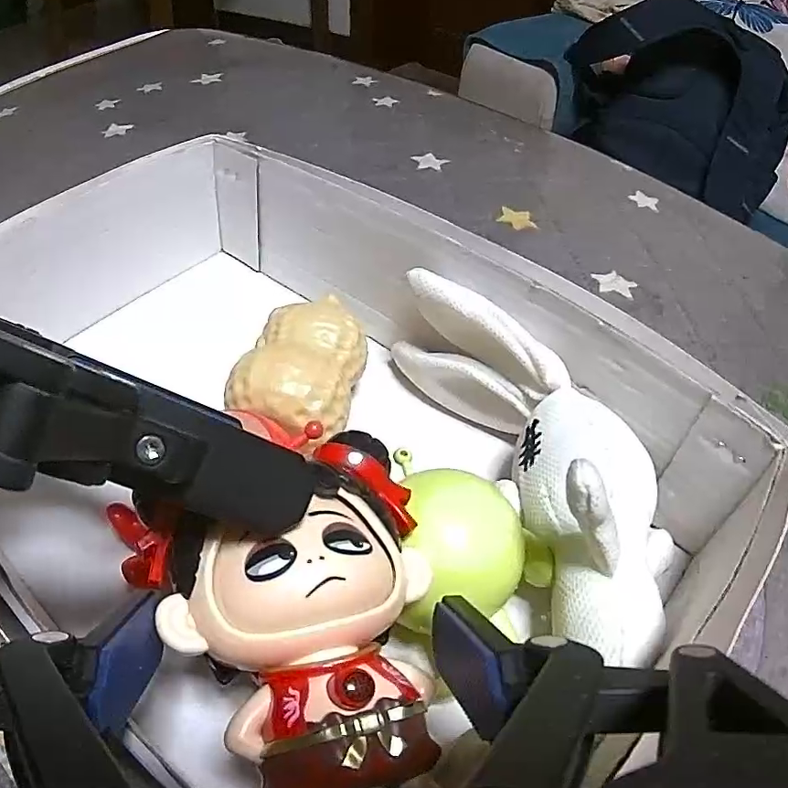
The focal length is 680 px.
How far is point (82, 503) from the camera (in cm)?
25.2
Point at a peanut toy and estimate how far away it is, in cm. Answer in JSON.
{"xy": [296, 368], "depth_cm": 23.3}
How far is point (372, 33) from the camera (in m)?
2.149
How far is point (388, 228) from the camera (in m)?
0.256
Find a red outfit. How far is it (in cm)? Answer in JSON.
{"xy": [301, 706], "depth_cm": 12.5}
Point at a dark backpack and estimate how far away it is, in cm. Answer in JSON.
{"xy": [689, 94], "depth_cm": 90.5}
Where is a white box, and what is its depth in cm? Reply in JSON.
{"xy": [744, 469], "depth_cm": 18.6}
